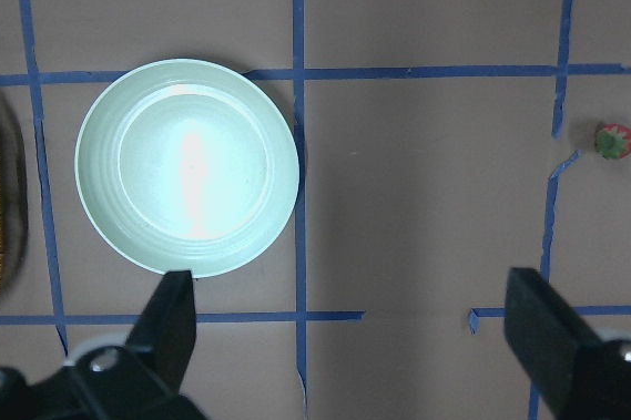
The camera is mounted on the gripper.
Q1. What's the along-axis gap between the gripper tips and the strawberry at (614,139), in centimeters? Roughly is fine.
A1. 31 centimeters

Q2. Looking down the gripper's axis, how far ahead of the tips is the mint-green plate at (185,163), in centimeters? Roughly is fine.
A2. 31 centimeters

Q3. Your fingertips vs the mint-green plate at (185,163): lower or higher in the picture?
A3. lower

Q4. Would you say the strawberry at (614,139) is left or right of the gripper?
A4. right

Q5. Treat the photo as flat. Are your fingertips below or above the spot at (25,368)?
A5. above

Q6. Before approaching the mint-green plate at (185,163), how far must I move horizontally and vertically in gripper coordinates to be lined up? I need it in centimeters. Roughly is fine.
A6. left 13 centimeters / down 3 centimeters

